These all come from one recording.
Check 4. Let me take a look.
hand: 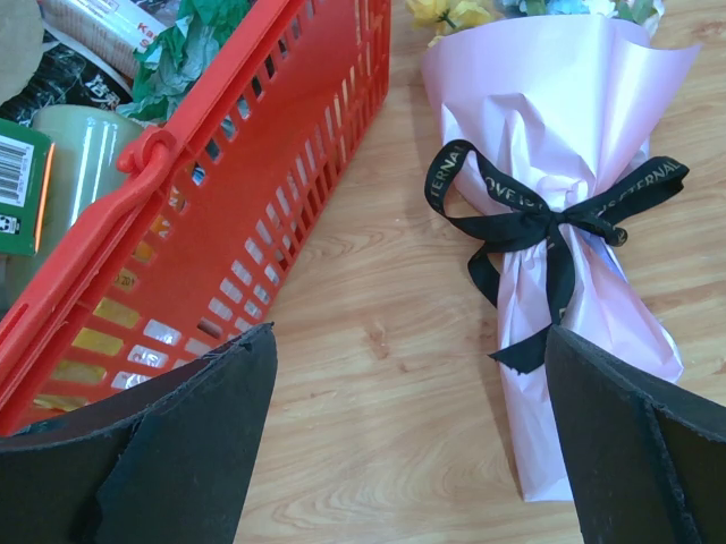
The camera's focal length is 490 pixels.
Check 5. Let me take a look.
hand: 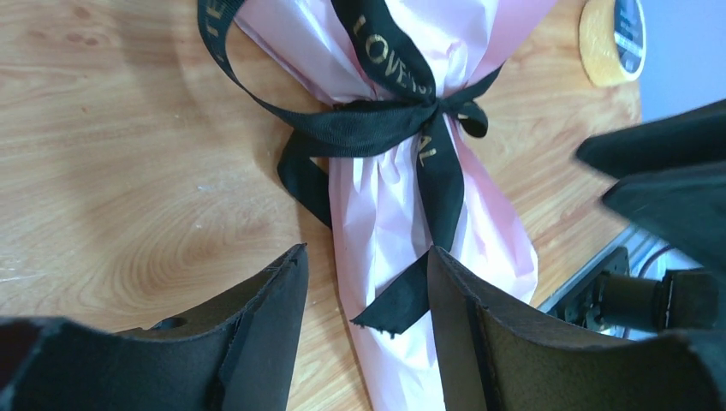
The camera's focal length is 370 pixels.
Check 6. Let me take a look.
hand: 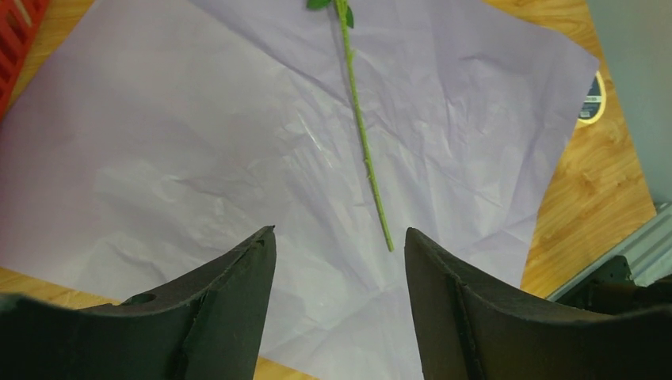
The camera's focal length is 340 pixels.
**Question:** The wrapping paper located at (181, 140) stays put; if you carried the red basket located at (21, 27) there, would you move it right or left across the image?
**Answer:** right

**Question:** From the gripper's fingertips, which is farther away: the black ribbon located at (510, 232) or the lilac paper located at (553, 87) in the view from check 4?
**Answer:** lilac paper

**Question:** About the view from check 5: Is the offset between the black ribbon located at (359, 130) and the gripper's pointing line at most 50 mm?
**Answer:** Yes.

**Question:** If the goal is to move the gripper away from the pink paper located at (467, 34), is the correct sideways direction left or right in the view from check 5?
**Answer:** left

